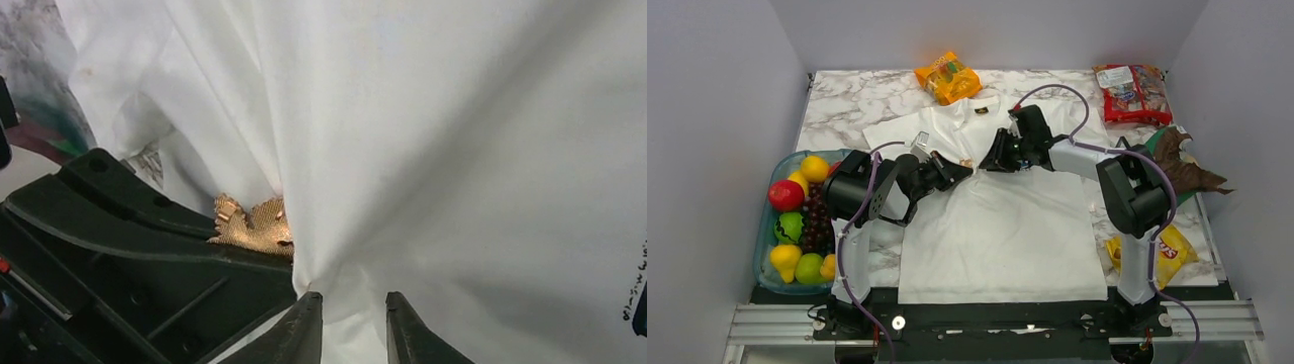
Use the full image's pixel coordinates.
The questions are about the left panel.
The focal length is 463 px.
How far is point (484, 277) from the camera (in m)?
0.148
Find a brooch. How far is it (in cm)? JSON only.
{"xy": [258, 225], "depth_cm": 17.7}
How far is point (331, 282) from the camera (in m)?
0.174
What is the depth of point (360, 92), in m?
0.142
